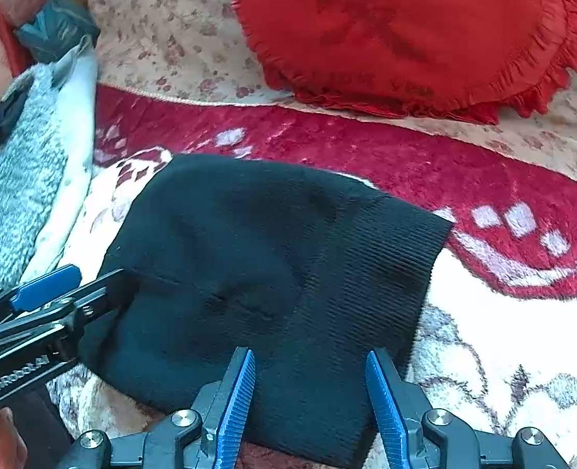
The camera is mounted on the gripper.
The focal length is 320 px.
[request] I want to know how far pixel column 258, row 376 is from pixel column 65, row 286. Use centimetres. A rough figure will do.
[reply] Approximately 16 centimetres.
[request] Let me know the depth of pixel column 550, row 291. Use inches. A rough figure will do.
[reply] Maybe 6 inches.
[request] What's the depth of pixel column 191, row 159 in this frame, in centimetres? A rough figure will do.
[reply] 21 centimetres from the camera.
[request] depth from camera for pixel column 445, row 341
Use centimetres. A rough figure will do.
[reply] Approximately 15 centimetres.
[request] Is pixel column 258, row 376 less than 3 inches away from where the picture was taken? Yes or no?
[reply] No
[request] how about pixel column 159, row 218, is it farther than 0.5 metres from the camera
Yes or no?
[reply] No
